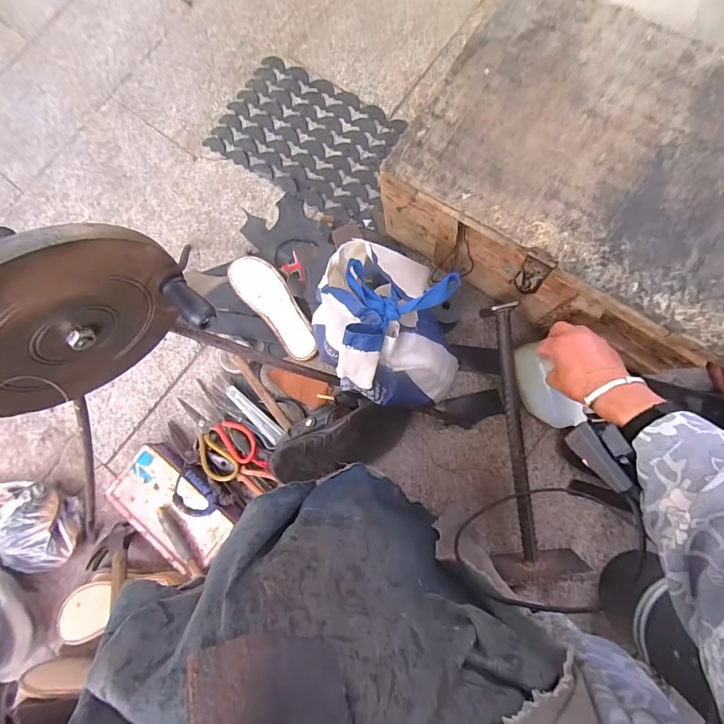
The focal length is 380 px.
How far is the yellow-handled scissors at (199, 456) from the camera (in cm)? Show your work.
Edge pixels: (168, 426), (239, 473)
Real span across the view ≈ 15.4 cm
Span in pixels = √((239 - 168)² + (473 - 426)²) = 85 px
Distance from the camera = focal length · real span / span in pixels = 380 · 15.4 / 85 = 68.8 cm
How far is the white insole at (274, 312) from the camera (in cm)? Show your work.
Edge pixels: (233, 261), (315, 355)
Real span across the view ≈ 23.2 cm
Span in pixels = √((315 - 233)² + (355 - 261)²) = 125 px
Distance from the camera = focal length · real span / span in pixels = 380 · 23.2 / 125 = 70.5 cm
